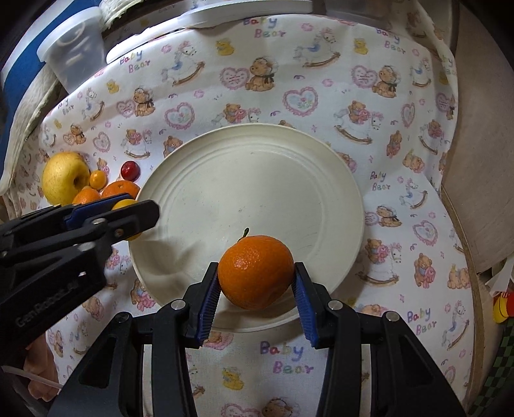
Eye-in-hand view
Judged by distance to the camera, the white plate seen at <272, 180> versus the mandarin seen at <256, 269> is farther.
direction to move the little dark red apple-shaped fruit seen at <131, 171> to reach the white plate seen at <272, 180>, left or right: right
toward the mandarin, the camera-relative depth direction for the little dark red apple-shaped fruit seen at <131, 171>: closer
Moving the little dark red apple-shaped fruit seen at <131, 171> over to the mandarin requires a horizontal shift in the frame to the right.
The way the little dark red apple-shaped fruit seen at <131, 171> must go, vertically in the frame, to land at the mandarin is down.
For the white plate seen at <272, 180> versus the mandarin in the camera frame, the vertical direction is up.
